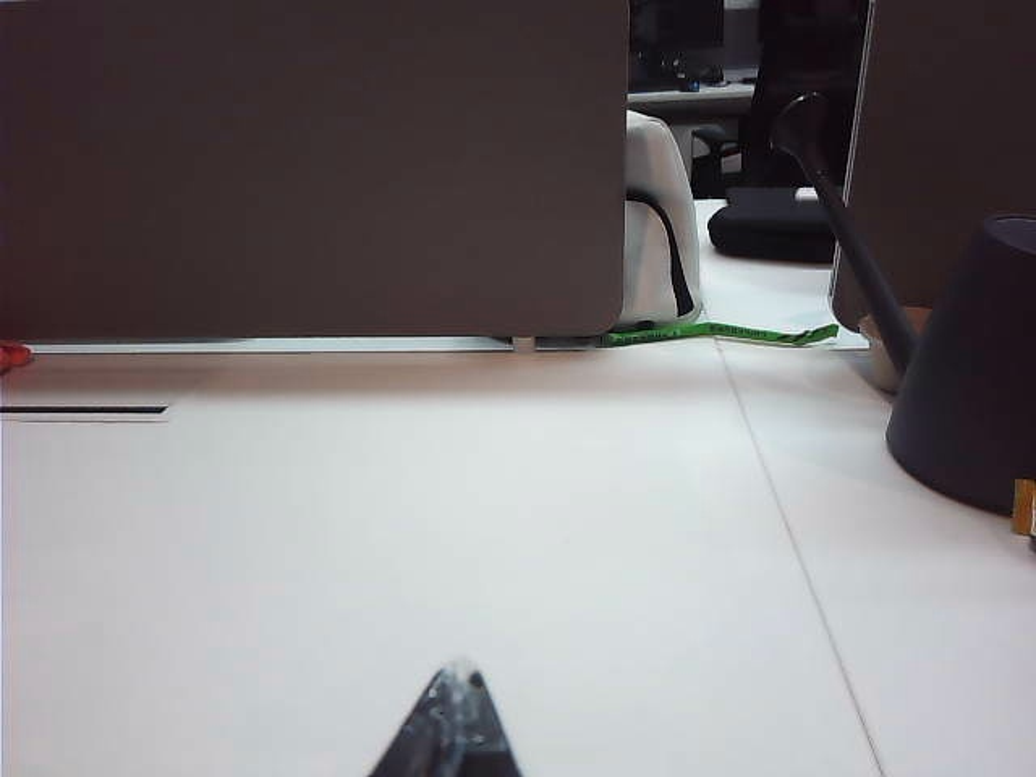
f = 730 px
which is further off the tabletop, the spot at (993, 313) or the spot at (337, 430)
spot at (993, 313)
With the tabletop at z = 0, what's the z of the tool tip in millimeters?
230
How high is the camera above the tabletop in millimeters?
304
